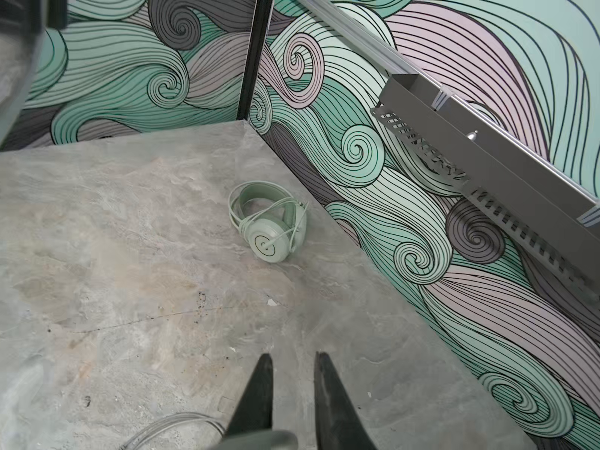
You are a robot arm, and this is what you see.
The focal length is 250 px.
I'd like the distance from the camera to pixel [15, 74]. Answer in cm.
9.1 cm
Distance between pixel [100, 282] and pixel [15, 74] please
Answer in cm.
45.0 cm
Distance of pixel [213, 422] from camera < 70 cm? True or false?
True
